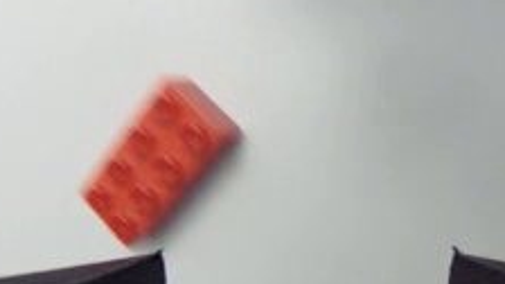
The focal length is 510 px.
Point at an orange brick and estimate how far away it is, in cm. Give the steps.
Pixel: (179, 136)
Opposite edges: (124, 133), (189, 190)
Size in the image = √((189 - 124)² + (190 - 133)²) = 86 px
True size ≈ 3.2 cm
Depth = focal length × true size / size in the image = 510 × 3.2 / 86 = 19.0 cm
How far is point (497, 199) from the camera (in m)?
0.170
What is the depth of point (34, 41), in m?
0.219
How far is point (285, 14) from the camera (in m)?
0.186
